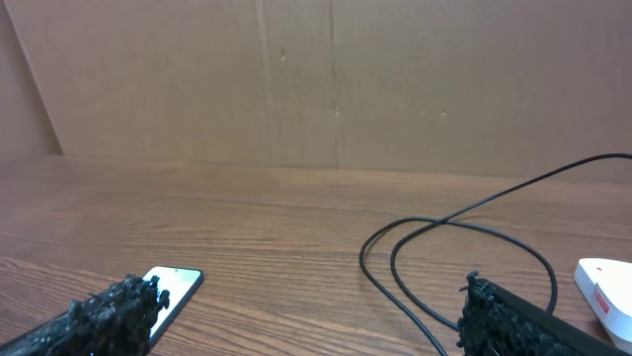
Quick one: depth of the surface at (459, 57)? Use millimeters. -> About 517 mm.
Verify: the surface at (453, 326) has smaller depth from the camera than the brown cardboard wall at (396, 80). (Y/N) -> Y.
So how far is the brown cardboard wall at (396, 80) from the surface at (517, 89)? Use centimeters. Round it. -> About 19 cm.
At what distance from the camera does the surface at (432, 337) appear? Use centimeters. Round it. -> About 28 cm.
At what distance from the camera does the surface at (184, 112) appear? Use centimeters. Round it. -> About 73 cm.
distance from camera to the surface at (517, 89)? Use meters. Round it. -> About 0.51 m.
